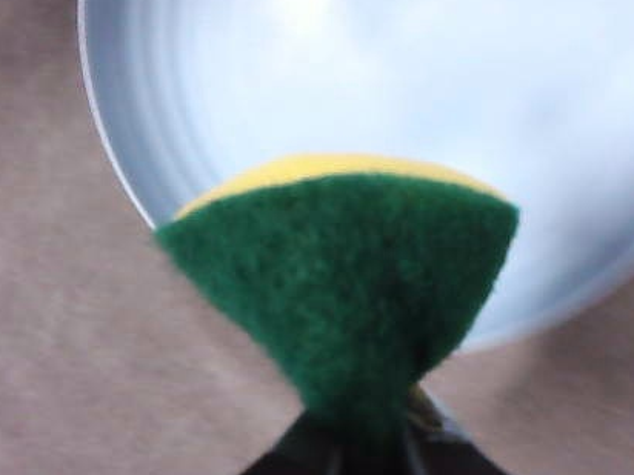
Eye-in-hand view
Looking through the camera, the spot at pixel (285, 85) is about 281 mm away.
Between the spot at pixel (131, 146) and the spot at pixel (531, 418), the distance is 177 mm.
Along the camera's viewing axis, the spot at pixel (200, 8) is 288 mm out.
The camera is separated from the spot at pixel (531, 418) by 242 mm.
The camera is separated from the spot at pixel (140, 389) by 275 mm.
Weighing the spot at pixel (577, 323) against the spot at pixel (105, 194) for camera distance, the nearer is the spot at pixel (577, 323).
The spot at pixel (577, 323) and the spot at pixel (200, 8) are 192 mm apart.
The picture puts the spot at pixel (131, 146) at a depth of 266 mm.
